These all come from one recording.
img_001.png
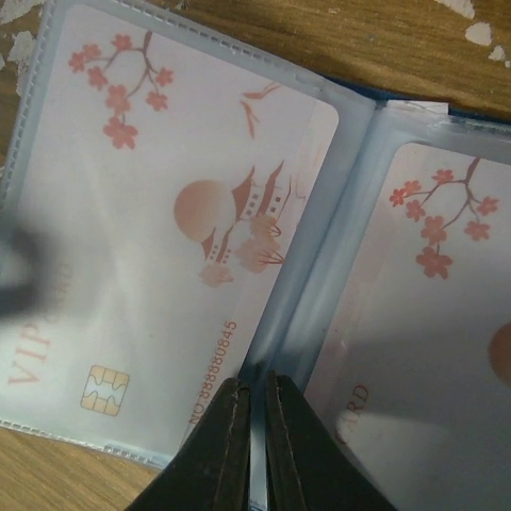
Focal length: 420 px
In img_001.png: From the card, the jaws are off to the right as seen in the photo.
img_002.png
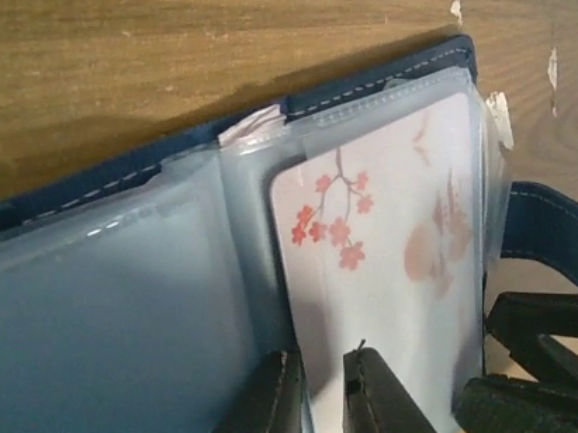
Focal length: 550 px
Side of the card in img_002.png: right.
